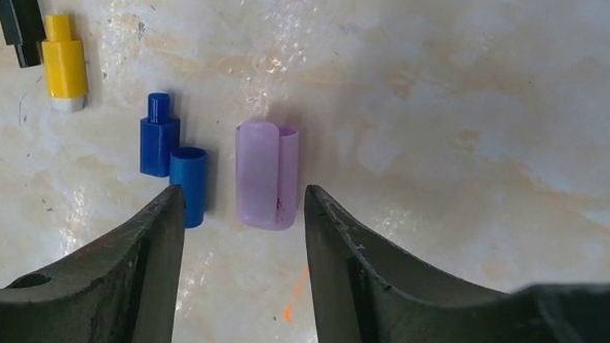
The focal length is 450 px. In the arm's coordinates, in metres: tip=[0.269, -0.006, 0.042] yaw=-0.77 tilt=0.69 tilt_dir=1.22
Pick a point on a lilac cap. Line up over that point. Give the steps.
Lilac cap: pixel (267, 141)
Where the gripper would land: (259, 179)
Gap right in the image ≈ 0.003 m
Gap up in the image ≈ 0.014 m
Image right, in the arm's axes = (cos(yaw), sin(yaw)) = (cos(-0.77), sin(-0.77)) = (0.718, -0.696)
Image up, in the arm's axes = (-sin(yaw), cos(yaw)) = (0.696, 0.718)
Move = gap right × image right + gap up × image up = 0.003 × (0.718, -0.696) + 0.014 × (0.696, 0.718) = (0.012, 0.008) m
New position = tip + move = (0.269, -0.006) + (0.012, 0.008) = (0.281, 0.002) m
Length of the move = √(0.012² + 0.008²) = 0.014 m
Lined up to begin with (within 0.02 m)? 0.014 < 0.02, so yes
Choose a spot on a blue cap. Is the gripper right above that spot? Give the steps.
Blue cap: pixel (188, 163)
Where the gripper would land: (259, 179)
Gap right in the image ≈ -0.030 m
Gap up in the image ≈ 0.001 m
Image right, in the arm's axes = (cos(yaw), sin(yaw)) = (cos(-0.77), sin(-0.77)) = (0.718, -0.696)
Image up, in the arm's axes = (-sin(yaw), cos(yaw)) = (0.696, 0.718)
Move = gap right × image right + gap up × image up = -0.030 × (0.718, -0.696) + 0.001 × (0.696, 0.718) = (-0.021, 0.022) m
New position = tip + move = (0.269, -0.006) + (-0.021, 0.022) = (0.248, 0.016) m
Length of the move = √((-0.021)² + 0.022²) = 0.030 m
Lined up (within 0.02 m)? 0.030 ≥ 0.02, so no
